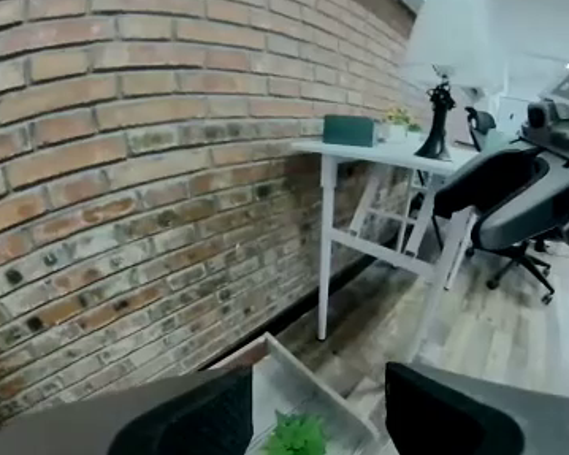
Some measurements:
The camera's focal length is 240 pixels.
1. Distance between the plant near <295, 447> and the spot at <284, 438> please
2.1cm
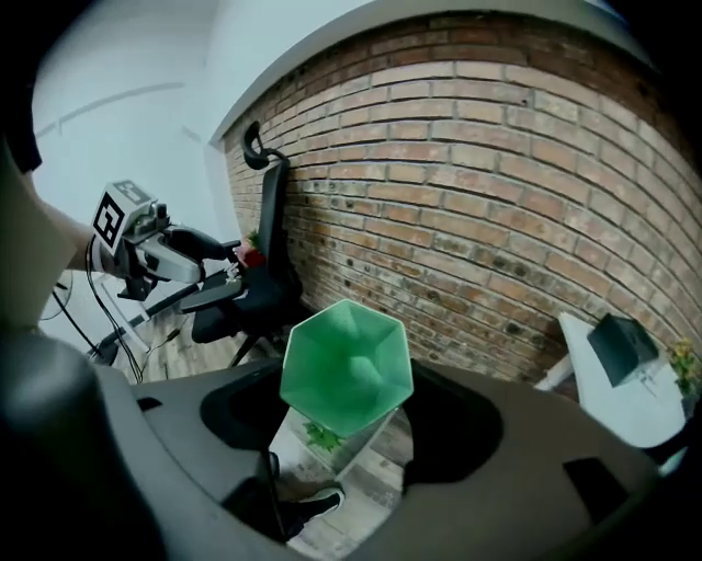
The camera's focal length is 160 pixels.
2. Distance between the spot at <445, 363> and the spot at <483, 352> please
17.8cm
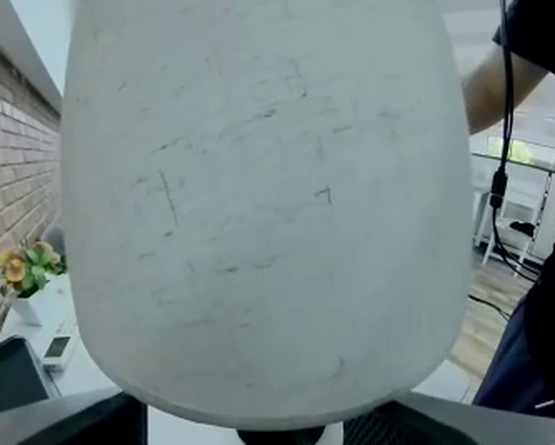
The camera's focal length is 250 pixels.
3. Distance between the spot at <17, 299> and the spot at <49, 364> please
16.0cm
